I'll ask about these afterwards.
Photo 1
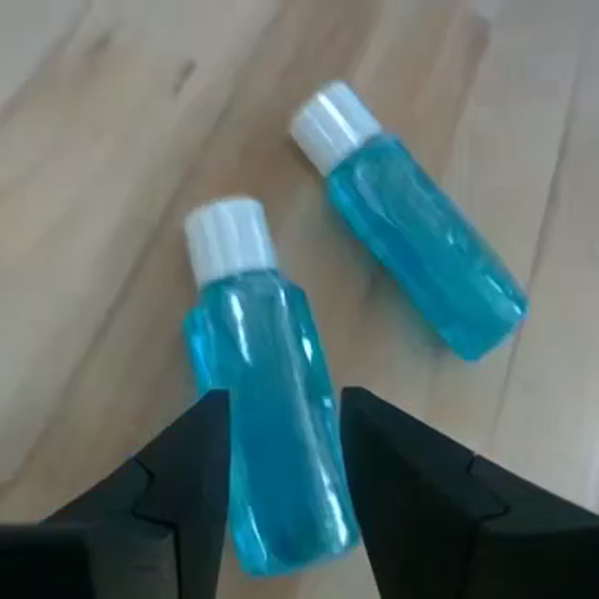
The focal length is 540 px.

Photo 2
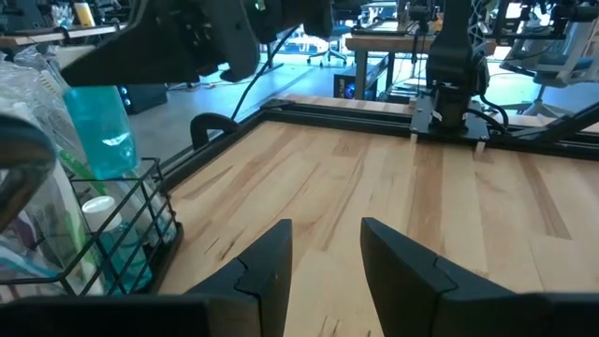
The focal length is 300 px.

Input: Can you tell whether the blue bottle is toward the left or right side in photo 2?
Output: left
